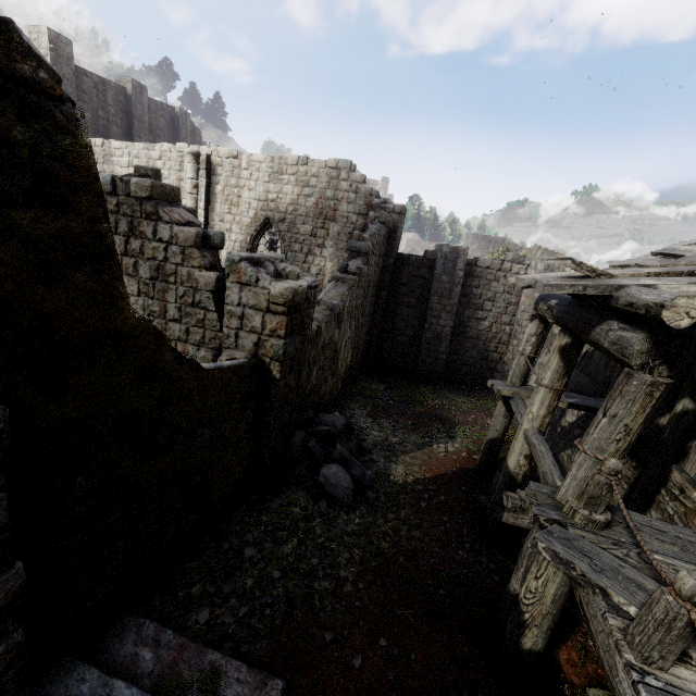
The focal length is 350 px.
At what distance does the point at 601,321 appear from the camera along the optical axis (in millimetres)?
4652

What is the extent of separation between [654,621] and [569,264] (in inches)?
145

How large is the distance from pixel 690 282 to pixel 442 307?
1231 cm

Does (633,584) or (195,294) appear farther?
(195,294)

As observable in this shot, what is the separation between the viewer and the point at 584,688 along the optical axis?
459cm

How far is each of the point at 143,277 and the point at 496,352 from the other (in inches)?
599

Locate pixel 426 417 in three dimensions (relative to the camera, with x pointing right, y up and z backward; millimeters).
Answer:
(2864, -2508, -12641)

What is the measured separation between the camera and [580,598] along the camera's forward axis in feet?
10.8

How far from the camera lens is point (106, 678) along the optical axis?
3678mm

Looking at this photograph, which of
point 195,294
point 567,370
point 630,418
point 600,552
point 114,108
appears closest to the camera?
point 600,552

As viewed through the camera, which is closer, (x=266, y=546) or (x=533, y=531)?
(x=533, y=531)

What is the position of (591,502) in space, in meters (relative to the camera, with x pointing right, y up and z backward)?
(2.77, -1.76, -3.96)

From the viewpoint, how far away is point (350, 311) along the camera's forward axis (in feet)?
40.0

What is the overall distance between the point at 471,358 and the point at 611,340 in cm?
1332

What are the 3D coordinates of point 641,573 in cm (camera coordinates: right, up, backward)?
(276, -212, -327)

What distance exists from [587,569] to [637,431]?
5.23 feet

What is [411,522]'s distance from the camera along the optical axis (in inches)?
283

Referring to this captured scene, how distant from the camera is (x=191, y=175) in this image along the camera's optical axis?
1667 cm

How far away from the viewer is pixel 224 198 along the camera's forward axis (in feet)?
56.2

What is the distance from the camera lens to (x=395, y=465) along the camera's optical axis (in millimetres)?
9180

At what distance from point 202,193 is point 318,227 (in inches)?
241

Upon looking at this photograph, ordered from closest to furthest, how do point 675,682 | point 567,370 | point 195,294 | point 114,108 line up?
point 675,682 → point 567,370 → point 195,294 → point 114,108

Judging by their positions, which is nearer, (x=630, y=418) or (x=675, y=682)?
(x=675, y=682)
